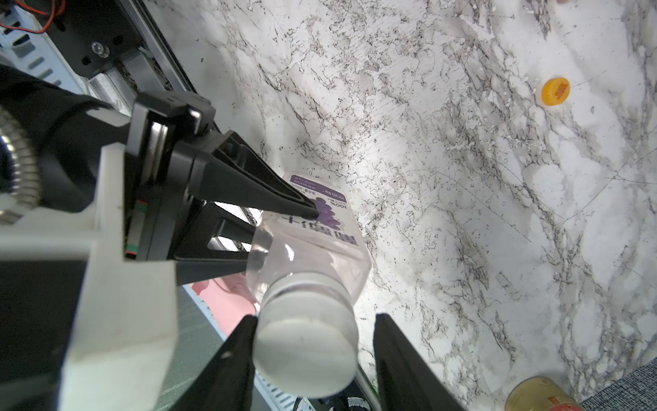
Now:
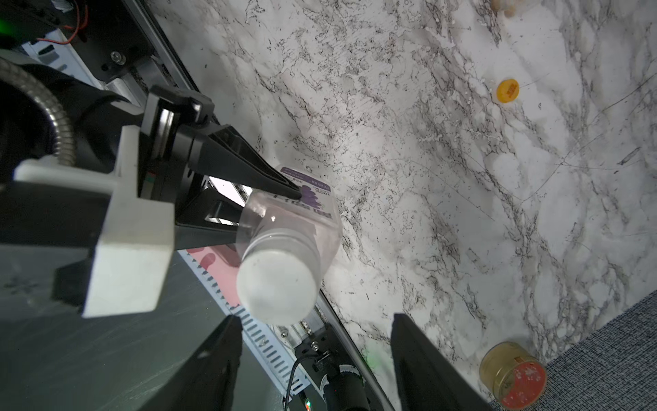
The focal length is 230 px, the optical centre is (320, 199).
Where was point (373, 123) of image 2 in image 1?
[395, 127]
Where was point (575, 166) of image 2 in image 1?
[630, 181]
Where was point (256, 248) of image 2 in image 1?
moved
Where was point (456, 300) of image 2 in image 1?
[482, 329]
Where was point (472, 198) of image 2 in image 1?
[505, 216]
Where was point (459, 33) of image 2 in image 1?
[500, 22]
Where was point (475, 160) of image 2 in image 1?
[512, 172]
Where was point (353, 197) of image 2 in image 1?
[368, 212]
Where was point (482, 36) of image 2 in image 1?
[528, 26]
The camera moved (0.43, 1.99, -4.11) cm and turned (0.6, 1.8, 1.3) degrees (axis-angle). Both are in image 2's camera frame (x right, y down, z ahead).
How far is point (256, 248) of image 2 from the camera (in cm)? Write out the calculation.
In image 1: it moved, so can't triangulate
Depth by eye ≈ 10.8 cm
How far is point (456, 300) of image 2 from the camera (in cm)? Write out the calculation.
In image 1: (482, 329)
Lens distortion: small, but non-square pixels can throw off triangulation
Depth by eye ≈ 39.6 cm
